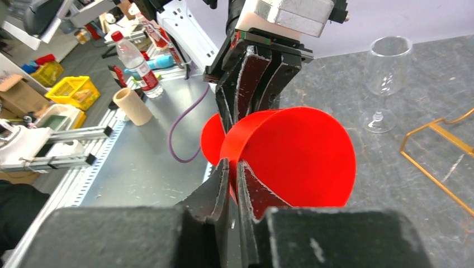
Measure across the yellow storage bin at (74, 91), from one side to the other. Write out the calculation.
True size ≈ 36.3 cm
Edges: (64, 103), (89, 78)
Size in pixels = √((89 - 64)² + (103 - 78)²) = 35 px
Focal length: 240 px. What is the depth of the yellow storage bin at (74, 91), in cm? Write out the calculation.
Depth = focal length × true size / size in pixels = 240 × 36.3 / 35 = 248.9 cm
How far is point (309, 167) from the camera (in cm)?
18.0
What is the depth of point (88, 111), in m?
2.567
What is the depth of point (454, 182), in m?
0.393
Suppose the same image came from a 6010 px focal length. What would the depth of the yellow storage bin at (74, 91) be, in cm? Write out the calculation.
Depth = focal length × true size / size in pixels = 6010 × 36.3 / 35 = 6233.2 cm
